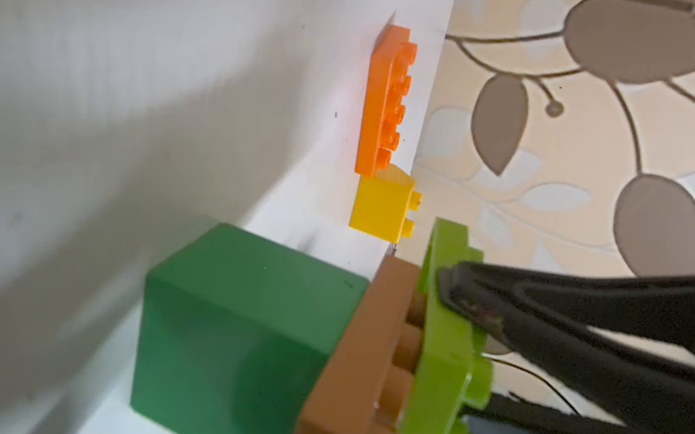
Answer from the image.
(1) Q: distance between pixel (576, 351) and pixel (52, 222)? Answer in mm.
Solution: Roughly 109 millimeters.
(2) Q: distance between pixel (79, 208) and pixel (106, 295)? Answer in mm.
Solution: Roughly 19 millimeters.
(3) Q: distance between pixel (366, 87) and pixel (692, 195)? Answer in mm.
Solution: Roughly 493 millimeters.
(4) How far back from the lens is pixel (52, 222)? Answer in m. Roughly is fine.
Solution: Roughly 0.07 meters from the viewpoint.
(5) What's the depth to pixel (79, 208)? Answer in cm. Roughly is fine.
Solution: Close to 7 centimeters.
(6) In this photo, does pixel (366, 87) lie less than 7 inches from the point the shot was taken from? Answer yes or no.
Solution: No
